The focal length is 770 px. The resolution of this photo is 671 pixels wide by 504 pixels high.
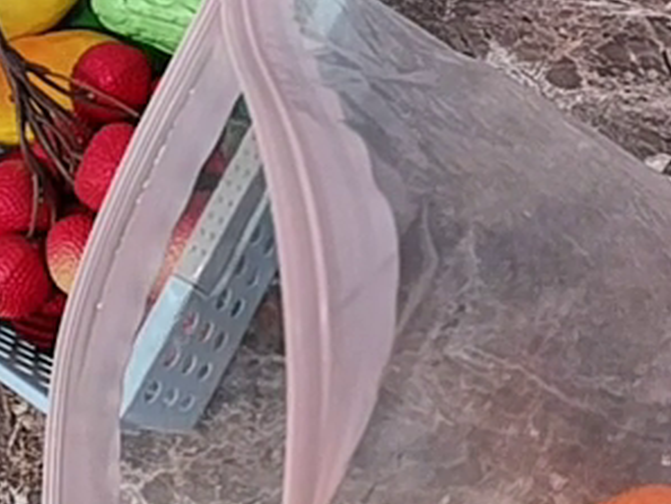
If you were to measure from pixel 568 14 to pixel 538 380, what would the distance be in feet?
0.563

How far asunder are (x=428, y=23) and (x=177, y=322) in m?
0.198

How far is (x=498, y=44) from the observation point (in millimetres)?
350

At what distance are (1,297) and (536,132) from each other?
0.238 metres

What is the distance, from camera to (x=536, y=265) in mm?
306

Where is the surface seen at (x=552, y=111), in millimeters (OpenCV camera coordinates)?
(96, -61, 330)

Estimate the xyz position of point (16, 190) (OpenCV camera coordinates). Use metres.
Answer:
(-0.140, -0.026, 0.319)

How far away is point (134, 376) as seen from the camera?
0.254 meters

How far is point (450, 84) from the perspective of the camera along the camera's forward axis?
0.344 m

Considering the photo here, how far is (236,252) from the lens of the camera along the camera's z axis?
0.279m

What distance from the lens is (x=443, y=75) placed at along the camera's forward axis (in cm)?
34.7

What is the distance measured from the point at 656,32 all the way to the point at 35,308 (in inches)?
11.91

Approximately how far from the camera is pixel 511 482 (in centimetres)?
28.3

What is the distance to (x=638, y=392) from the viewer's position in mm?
280

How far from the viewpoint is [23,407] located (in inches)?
14.10

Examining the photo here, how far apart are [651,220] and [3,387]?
12.43 inches

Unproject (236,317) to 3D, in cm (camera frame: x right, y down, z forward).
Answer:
(-4.0, 2.7, 31.0)
